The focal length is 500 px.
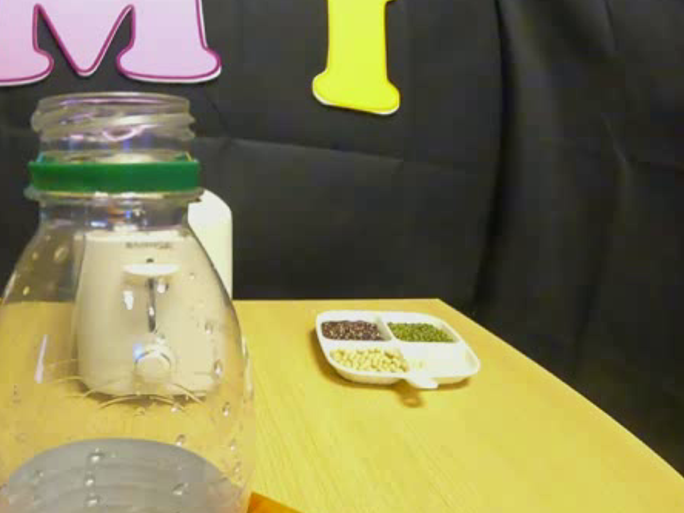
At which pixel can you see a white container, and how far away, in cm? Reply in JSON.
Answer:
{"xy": [151, 311], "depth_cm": 8.0}

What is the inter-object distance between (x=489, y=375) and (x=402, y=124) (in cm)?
46.5

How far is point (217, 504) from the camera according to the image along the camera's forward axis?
0.291 ft

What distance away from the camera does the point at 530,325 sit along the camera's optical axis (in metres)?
0.843

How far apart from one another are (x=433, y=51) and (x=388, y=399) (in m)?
0.644

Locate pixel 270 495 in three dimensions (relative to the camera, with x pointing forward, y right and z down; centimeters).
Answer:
(26.0, -3.0, 15.5)

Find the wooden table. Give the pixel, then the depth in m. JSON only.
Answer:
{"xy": [509, 473], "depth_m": 0.314}

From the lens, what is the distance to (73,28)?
1.793 feet

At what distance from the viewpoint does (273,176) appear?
27.68 inches

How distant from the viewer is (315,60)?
696mm

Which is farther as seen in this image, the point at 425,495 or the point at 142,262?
the point at 425,495

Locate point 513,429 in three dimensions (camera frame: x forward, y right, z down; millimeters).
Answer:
(377, 154, 148)

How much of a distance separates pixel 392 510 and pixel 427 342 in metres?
0.246

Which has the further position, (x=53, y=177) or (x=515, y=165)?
(x=515, y=165)

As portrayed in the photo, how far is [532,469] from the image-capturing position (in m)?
0.324

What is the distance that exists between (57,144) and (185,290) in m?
0.037

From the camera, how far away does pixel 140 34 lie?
58.7 centimetres

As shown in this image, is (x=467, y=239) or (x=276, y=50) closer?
(x=276, y=50)

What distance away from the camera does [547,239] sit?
32.35 inches
